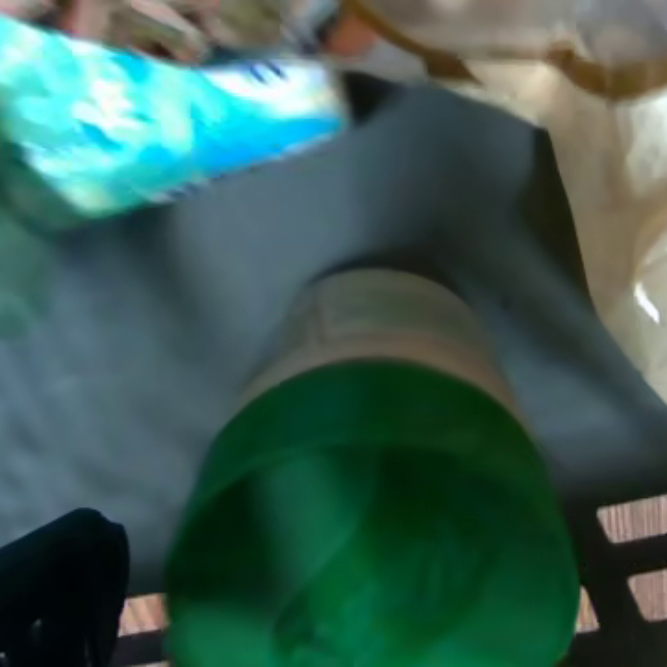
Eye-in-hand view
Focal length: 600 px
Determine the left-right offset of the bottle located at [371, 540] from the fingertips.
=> 0.3 centimetres to the left
